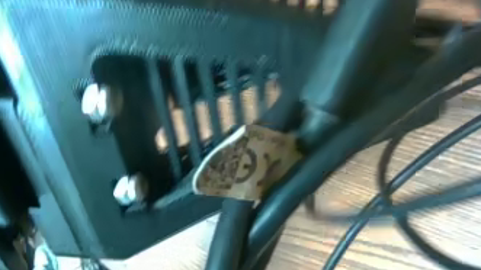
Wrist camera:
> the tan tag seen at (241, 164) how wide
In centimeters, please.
1.6 centimeters.
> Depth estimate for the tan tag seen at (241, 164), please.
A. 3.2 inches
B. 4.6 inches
A
